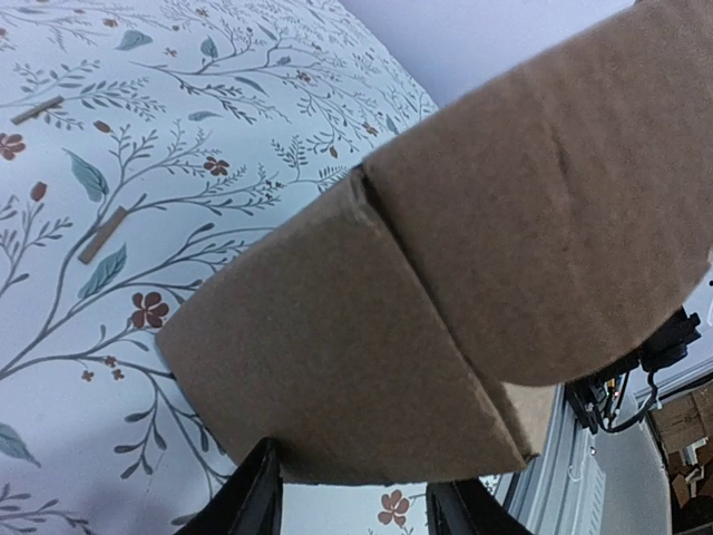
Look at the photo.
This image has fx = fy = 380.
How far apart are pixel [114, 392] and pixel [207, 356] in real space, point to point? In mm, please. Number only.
41
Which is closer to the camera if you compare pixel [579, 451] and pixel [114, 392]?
pixel [114, 392]
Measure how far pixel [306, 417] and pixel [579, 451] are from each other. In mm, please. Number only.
339
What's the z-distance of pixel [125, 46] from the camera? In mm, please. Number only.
178
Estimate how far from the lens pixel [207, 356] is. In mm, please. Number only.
96
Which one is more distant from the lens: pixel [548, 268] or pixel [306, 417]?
pixel [306, 417]
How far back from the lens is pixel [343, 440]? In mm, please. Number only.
77
